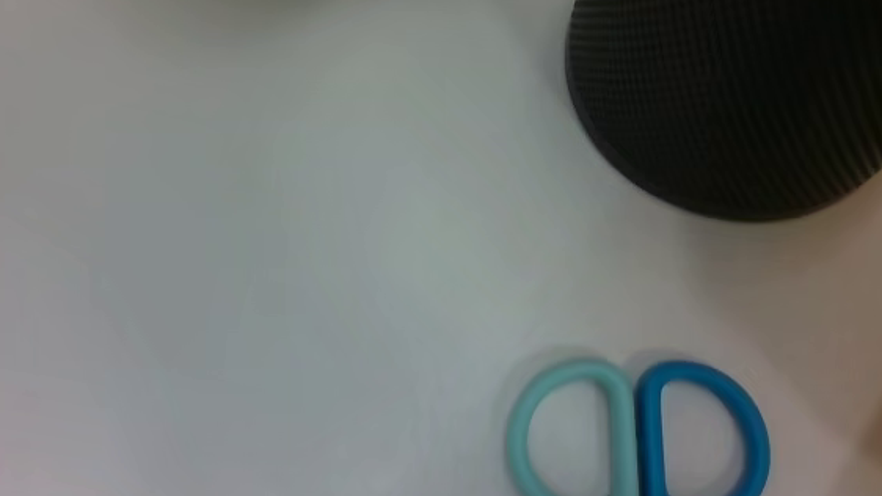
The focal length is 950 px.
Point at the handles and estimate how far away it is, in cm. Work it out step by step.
Pixel: (647, 455)
Edge pixels: (517, 488), (763, 488)
Size in the image = 763 - 517 = 246 px
Actual size ≈ 4.9 cm
Distance from the camera = focal length · actual size / size in the image = 950 · 4.9 / 246 = 18.9 cm
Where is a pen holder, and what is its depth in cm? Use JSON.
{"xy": [744, 41], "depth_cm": 15.0}
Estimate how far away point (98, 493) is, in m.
0.196
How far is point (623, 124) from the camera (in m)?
0.198
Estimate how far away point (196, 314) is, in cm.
20.6
